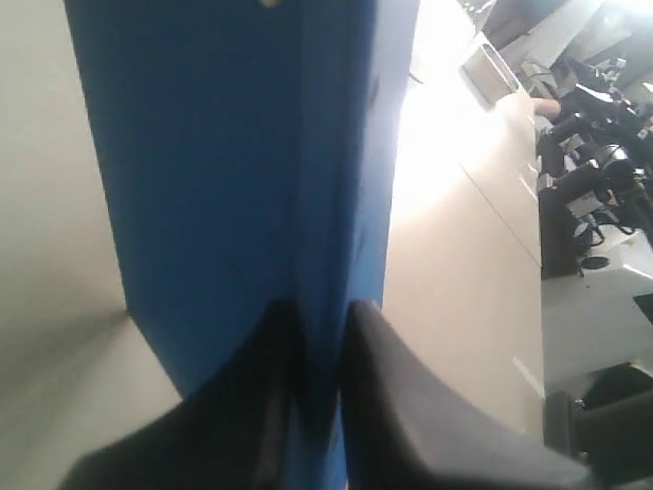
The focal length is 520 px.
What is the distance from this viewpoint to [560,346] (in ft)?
5.047

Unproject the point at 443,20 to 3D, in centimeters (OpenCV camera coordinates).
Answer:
(8.8, -16.8, 38.6)

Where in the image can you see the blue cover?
(234,150)

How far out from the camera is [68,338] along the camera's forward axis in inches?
9.65

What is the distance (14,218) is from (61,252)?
27 millimetres

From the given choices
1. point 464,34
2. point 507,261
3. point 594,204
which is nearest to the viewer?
point 464,34

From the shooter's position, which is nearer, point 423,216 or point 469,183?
point 423,216

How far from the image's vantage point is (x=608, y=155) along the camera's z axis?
3.732ft

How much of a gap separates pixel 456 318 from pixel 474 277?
4.24 inches

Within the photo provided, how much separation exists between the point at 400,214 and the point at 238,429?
512mm

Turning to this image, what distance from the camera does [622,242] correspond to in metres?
1.402

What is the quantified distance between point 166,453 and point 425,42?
0.387 meters

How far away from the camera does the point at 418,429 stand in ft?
0.225

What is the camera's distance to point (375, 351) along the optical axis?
0.093 m

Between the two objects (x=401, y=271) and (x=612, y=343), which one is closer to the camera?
(x=401, y=271)

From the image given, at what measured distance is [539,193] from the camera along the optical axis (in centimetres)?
121.0

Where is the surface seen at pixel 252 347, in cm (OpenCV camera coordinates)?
(-1.3, 1.8, 9.3)

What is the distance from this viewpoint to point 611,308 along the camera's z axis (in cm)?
143.2
